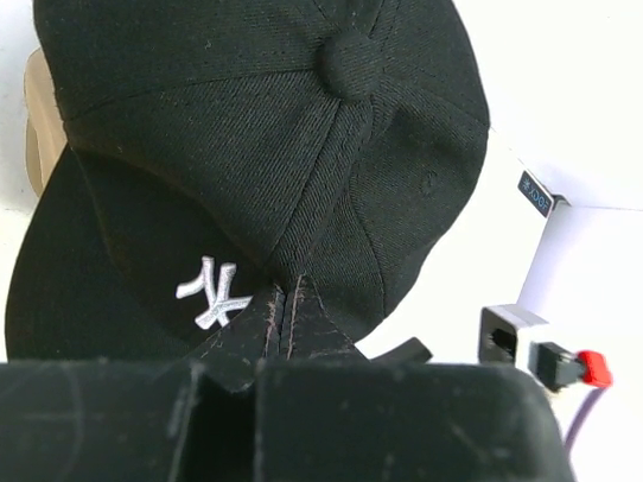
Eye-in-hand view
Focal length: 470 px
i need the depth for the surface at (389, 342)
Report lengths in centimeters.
61.9cm
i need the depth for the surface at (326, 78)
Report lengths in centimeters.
13.0cm
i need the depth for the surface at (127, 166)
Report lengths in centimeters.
14.0cm
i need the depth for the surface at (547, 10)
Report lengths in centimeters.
47.5cm
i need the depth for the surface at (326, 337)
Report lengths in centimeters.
9.0cm
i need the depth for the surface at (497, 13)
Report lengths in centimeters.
50.7cm
